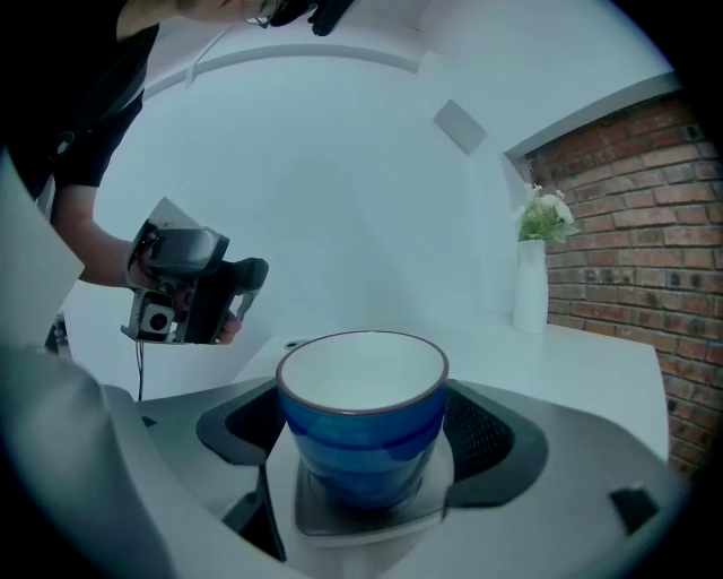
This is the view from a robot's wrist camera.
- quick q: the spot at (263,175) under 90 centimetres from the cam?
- yes
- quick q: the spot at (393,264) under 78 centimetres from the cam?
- yes
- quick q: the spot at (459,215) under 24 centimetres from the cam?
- no
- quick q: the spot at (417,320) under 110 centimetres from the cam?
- yes
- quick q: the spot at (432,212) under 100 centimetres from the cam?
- yes
